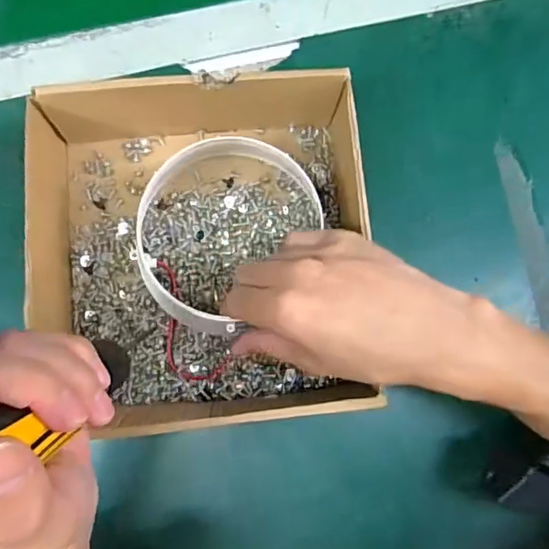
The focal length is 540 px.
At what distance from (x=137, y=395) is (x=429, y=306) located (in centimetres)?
20.0

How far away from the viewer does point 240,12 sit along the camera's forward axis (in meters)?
0.406

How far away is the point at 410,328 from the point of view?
270 mm

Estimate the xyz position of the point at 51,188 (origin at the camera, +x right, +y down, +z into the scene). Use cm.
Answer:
(-14.1, -5.5, 33.8)

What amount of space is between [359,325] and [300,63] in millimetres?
229

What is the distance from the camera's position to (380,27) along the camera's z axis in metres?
0.411

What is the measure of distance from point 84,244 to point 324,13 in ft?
0.811

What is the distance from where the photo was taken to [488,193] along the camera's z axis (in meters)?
0.403

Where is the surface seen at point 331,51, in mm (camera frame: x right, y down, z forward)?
(43, -169, 405)

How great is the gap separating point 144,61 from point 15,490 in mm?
322

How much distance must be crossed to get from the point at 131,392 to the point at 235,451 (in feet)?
0.273

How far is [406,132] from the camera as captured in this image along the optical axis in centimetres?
40.7

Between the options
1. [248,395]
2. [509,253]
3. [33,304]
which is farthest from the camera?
[509,253]

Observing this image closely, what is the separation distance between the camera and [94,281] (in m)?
0.366

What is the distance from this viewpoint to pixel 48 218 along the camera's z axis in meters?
0.331

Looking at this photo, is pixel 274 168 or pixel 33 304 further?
pixel 274 168

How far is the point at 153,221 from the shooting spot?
0.372 m

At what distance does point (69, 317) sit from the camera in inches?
14.13

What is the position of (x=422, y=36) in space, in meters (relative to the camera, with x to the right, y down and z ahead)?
(0.114, -0.183, 0.413)

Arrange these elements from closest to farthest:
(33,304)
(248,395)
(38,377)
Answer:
(38,377), (33,304), (248,395)

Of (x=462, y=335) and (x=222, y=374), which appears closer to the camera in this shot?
(x=462, y=335)

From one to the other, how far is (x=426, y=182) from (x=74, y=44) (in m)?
0.279

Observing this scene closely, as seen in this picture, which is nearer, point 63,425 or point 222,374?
point 63,425
